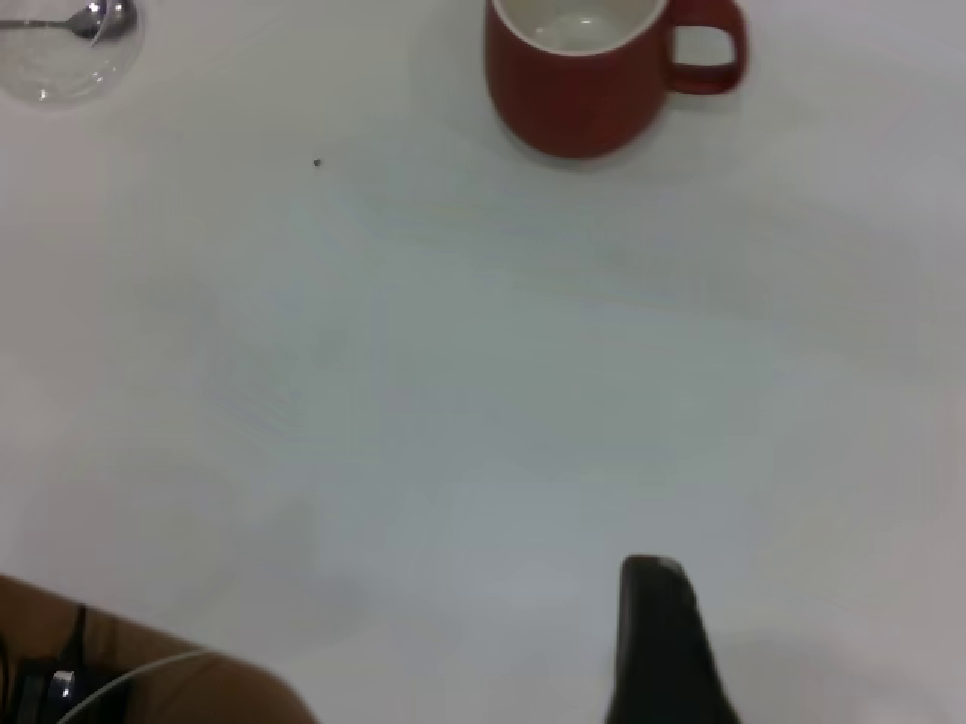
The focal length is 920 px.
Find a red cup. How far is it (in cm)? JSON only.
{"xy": [581, 71], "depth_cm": 38.0}
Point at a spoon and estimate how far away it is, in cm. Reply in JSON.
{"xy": [85, 23], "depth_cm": 50.7}
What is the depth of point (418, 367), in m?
0.435
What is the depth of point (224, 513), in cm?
42.6
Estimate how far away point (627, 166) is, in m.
0.451
